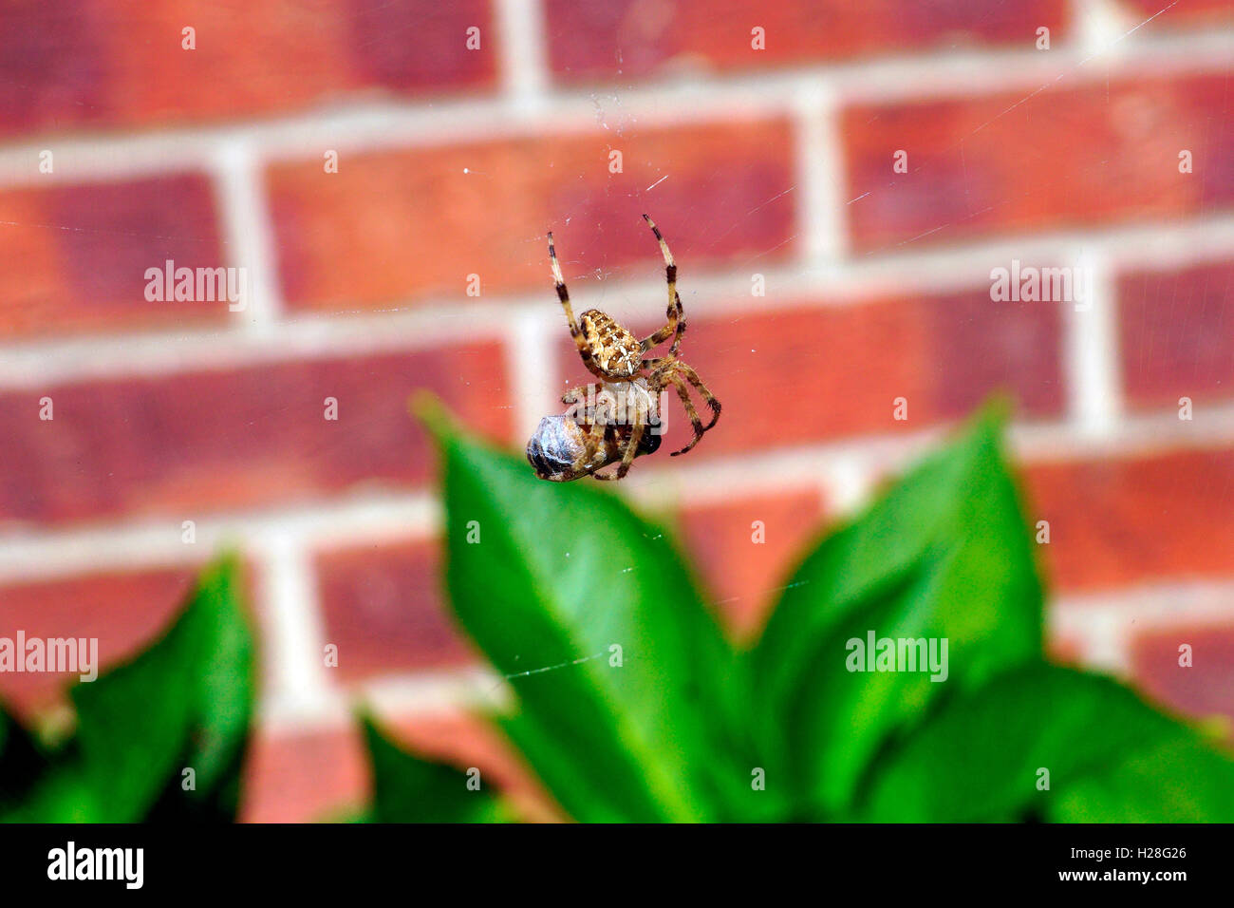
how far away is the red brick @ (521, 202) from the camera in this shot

Close to 55.0 cm.

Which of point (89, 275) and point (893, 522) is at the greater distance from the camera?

Point (89, 275) sits farther back.

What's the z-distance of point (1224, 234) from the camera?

56.0 cm, roughly.

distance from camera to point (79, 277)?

Close to 54.6 cm.

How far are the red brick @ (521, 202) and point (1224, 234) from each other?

Around 27.4 cm.

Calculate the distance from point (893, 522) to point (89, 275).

It comes to 31.6 cm.

